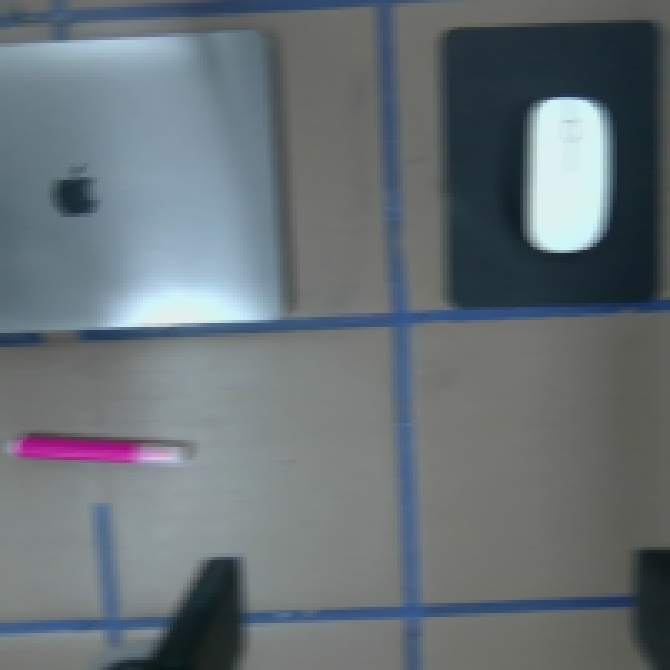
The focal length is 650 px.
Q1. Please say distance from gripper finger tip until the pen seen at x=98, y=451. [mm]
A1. Around 425 mm

